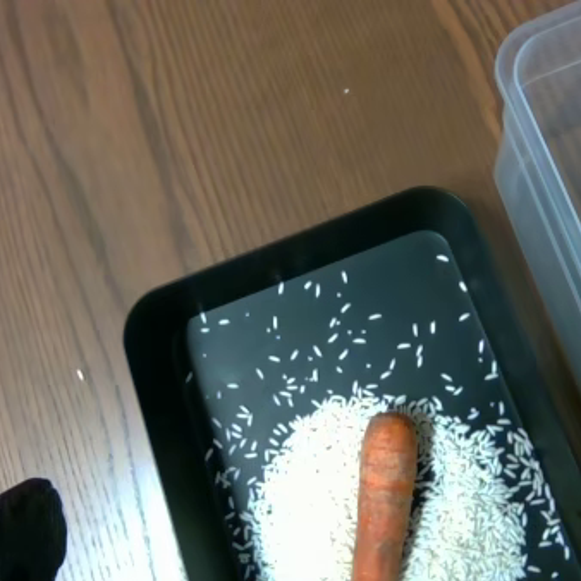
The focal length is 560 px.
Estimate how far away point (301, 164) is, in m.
0.330
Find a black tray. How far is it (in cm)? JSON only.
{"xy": [196, 354], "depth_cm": 31.8}
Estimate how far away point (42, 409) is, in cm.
33.4
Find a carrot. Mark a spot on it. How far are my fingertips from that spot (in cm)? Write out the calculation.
Where the fingertips would meet: pixel (315, 508), depth: about 9.5 cm
Carrot: pixel (387, 480), depth: about 26.6 cm
Ahead = object depth - fingertip depth = 26.6 - 9.5 = 17.1 cm
Right of the fingertips: about 3.3 cm
Down from the fingertips: about 4.7 cm
Straight-line distance = sqrt(ahead^2 + right^2 + down^2) = sqrt(17.1^2 + 3.3^2 + 4.7^2) = 18.0 cm
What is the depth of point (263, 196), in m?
0.331
